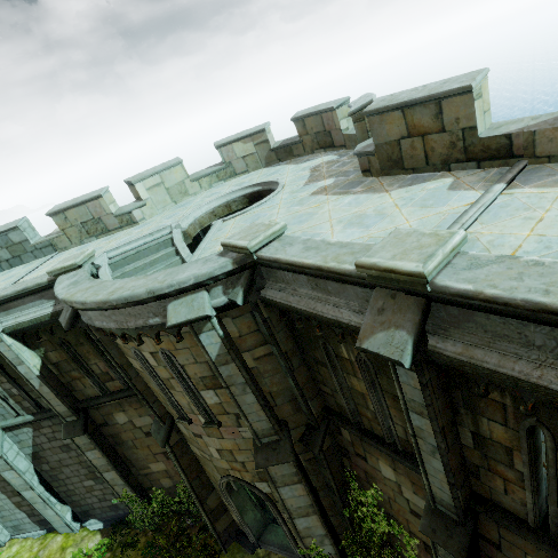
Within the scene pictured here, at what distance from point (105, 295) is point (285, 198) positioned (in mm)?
4821

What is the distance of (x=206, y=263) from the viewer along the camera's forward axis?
7.10 metres

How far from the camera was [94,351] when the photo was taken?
488 inches

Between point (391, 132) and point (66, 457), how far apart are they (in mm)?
16130

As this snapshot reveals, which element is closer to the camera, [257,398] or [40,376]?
[257,398]

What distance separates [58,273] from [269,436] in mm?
7223

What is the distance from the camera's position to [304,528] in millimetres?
9727

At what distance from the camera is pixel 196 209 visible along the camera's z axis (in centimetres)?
1255

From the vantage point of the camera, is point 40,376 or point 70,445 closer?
point 40,376

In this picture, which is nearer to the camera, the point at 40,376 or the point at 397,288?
the point at 397,288

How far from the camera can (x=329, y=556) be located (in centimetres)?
1003

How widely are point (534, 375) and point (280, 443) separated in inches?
265

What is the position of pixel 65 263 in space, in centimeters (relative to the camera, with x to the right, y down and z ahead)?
(-573, -43, 1054)

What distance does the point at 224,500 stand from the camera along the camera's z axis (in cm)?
1236

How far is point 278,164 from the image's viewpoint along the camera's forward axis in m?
14.7

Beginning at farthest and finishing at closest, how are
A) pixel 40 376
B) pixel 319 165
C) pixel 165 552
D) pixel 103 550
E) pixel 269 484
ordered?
pixel 103 550 → pixel 165 552 → pixel 40 376 → pixel 319 165 → pixel 269 484

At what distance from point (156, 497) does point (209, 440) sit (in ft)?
24.4

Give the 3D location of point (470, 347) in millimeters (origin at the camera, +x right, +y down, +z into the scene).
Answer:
(2158, 761, 3921)

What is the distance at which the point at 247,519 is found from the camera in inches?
478

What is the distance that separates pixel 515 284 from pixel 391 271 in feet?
3.97

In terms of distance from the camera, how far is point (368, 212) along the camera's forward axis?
6.65 metres

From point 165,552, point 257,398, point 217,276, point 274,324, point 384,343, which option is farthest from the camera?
point 165,552

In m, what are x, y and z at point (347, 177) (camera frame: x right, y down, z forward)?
(1.77, -2.60, 9.24)
